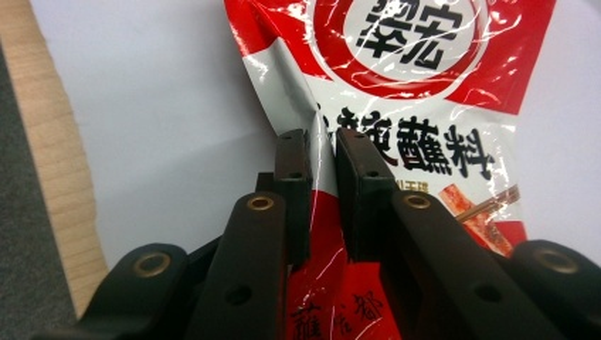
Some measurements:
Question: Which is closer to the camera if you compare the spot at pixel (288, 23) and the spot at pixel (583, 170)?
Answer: The spot at pixel (288, 23)

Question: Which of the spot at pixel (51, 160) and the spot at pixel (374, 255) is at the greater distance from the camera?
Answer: The spot at pixel (51, 160)

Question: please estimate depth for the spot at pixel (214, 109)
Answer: 12.1 cm

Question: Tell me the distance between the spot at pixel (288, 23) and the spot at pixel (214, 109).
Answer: 4.4 cm

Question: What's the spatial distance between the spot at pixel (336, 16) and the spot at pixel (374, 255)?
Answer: 9.6 cm

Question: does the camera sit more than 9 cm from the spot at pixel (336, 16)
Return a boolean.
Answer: True

